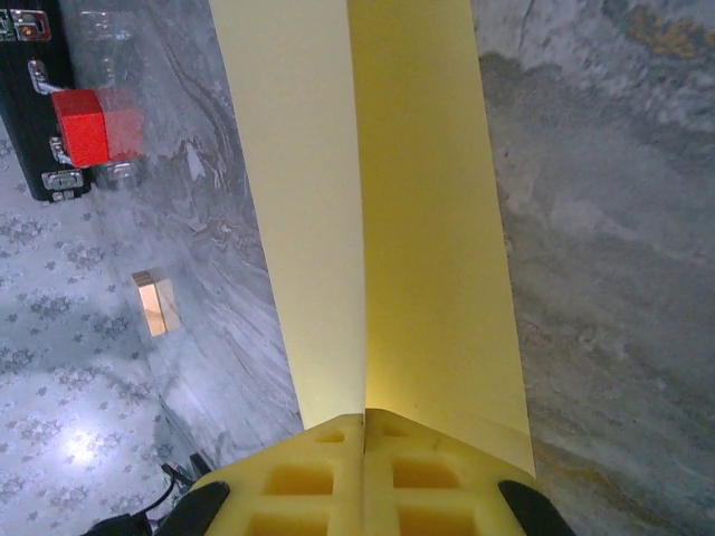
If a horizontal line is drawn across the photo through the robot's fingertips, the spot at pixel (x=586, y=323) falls above it.
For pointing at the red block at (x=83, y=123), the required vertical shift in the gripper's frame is up.
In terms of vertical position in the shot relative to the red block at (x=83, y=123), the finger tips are further down.
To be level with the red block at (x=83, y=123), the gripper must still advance 0.301 m.
